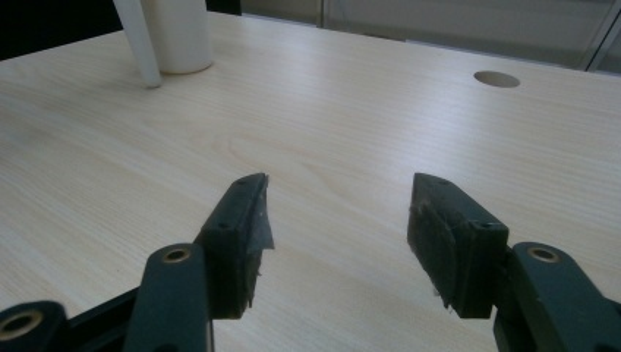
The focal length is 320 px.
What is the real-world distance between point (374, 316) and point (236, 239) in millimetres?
109

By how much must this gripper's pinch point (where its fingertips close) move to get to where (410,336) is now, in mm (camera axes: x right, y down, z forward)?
(37, 67, 32)

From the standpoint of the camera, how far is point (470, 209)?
76 millimetres

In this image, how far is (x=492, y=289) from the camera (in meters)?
0.072

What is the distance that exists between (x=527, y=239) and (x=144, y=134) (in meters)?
0.294

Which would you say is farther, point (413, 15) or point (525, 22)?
point (413, 15)

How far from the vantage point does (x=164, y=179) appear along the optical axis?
8.93 inches

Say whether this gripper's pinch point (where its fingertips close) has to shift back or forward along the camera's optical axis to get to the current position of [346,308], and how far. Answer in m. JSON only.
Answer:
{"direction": "forward", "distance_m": 0.042}

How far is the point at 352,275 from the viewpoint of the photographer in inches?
6.64

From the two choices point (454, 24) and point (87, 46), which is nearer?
point (87, 46)

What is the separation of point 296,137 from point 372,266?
0.135 meters

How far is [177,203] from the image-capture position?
0.209m

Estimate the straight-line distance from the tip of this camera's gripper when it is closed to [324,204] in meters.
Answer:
0.098

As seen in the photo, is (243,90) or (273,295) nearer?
(273,295)

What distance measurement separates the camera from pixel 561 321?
49 mm

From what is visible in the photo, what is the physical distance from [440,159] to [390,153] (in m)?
0.038

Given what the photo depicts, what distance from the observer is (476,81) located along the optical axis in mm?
363

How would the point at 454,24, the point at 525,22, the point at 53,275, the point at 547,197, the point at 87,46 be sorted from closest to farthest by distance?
1. the point at 53,275
2. the point at 547,197
3. the point at 87,46
4. the point at 525,22
5. the point at 454,24

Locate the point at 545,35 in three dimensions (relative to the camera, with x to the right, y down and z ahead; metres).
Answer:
(1.021, -0.606, 1.370)

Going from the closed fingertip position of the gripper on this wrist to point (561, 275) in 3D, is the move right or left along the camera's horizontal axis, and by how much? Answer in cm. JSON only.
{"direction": "right", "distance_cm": 3.9}

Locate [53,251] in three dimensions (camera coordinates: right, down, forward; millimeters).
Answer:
(-145, 43, 179)

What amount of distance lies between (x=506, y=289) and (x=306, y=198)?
5.99 inches

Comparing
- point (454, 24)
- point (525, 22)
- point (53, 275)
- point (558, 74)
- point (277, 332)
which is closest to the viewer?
point (277, 332)

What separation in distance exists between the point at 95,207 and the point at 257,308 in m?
0.132

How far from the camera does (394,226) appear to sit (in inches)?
7.67

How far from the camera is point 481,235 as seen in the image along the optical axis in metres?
0.068

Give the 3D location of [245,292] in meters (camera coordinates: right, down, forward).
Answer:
(-0.015, 0.027, 0.073)
